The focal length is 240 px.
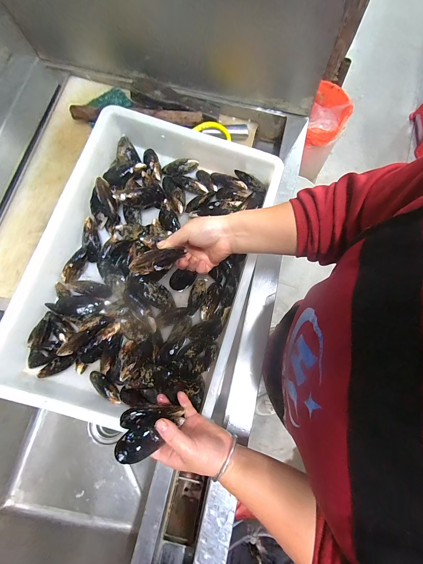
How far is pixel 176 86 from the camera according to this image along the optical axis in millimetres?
631

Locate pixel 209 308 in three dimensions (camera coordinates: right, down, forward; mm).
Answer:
(2, 56, 465)

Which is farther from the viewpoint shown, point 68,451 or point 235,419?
point 68,451

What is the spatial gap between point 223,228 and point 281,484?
0.360 meters

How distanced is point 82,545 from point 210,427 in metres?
0.576

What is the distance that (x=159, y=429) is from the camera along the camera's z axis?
11.96 inches

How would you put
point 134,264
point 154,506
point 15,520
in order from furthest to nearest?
point 15,520
point 154,506
point 134,264

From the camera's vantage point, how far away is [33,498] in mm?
650

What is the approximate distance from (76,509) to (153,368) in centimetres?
56.9

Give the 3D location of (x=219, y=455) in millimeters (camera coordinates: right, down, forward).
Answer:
(13, 234, 300)

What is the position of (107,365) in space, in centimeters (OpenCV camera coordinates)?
(-18.5, 16.0, 45.5)

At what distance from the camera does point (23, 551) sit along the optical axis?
1.785 ft

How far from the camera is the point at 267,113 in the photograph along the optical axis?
0.608 meters

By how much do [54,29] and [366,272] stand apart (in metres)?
0.828

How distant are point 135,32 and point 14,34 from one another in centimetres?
28.2

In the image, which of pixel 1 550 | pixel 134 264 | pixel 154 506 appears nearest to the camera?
pixel 134 264

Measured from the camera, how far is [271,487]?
278 millimetres

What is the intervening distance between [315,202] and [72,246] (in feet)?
1.505

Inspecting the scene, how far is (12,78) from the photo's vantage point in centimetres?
61.5

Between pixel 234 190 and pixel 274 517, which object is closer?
pixel 274 517

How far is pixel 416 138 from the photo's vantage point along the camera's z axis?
5.321 ft

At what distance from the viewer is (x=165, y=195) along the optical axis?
533 millimetres

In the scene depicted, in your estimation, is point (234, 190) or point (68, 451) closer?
point (234, 190)
